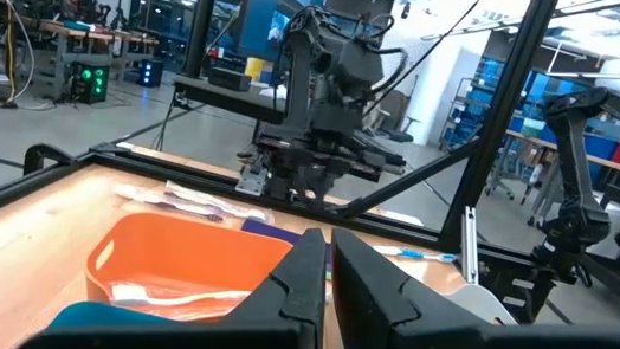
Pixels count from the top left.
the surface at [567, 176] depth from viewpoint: 80.0 cm
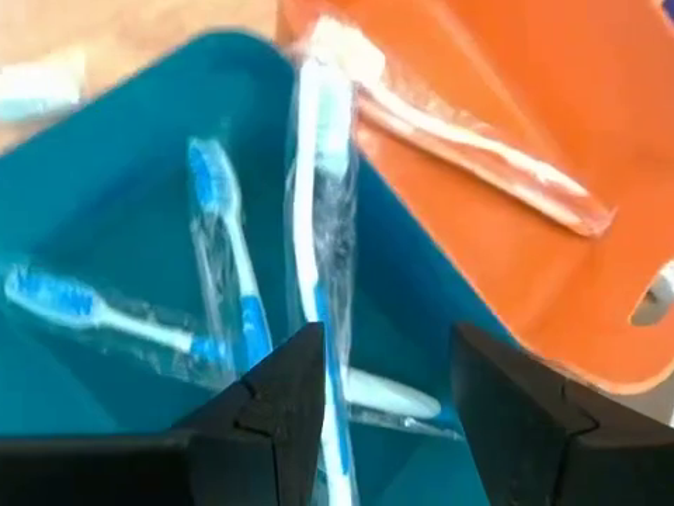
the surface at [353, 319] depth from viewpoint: 19.9 cm
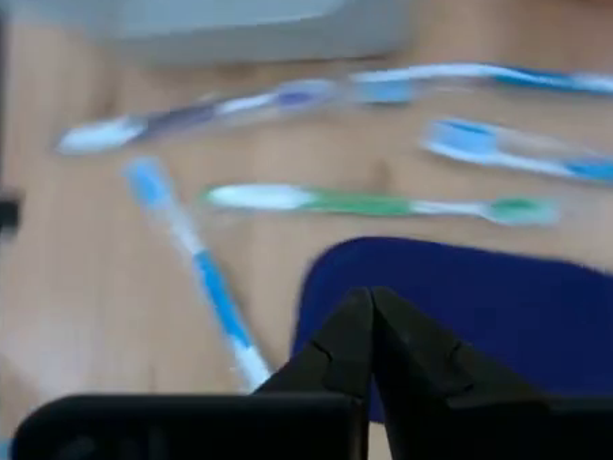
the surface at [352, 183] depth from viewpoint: 24.1 cm
